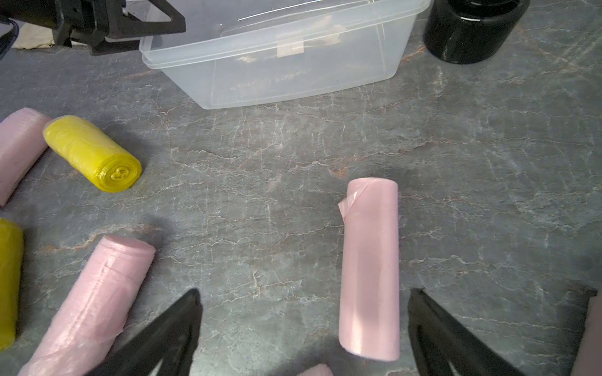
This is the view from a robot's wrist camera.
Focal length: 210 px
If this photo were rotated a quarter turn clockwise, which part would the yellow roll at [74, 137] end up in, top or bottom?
top

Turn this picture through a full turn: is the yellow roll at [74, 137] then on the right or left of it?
left

